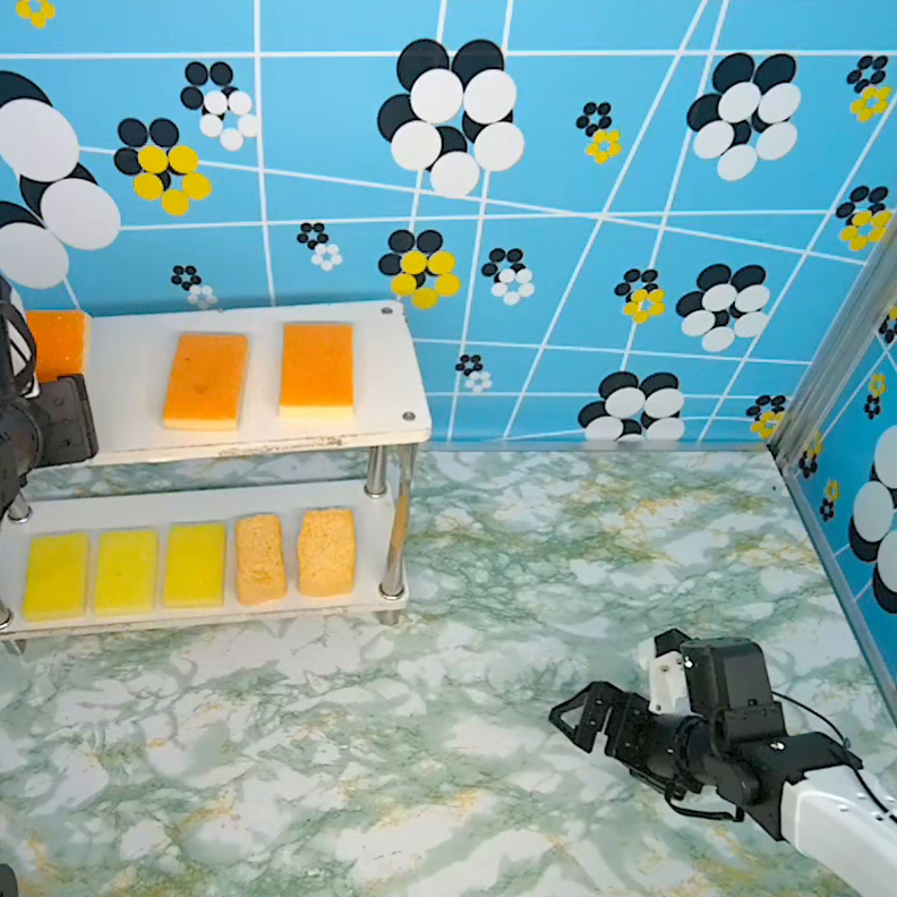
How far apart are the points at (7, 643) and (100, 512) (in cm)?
19.5
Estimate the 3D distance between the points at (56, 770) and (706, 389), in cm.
99.4
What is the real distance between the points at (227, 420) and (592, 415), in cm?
68.5
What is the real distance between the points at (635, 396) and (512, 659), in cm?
45.1
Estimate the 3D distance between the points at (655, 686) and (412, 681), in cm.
28.8
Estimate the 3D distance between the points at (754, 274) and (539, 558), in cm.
44.3
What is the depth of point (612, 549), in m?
1.113
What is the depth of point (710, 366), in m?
1.157
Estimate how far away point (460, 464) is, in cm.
121.2
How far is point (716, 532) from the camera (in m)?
1.127
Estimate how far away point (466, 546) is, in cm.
111.9
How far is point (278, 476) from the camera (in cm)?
119.8
